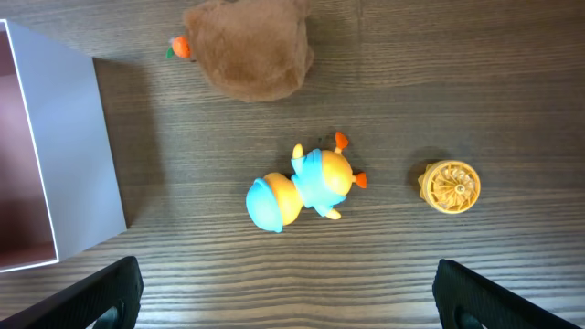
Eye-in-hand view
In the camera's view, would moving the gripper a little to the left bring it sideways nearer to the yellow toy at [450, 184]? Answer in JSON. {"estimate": "no"}
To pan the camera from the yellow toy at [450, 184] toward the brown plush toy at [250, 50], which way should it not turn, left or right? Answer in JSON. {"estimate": "right"}
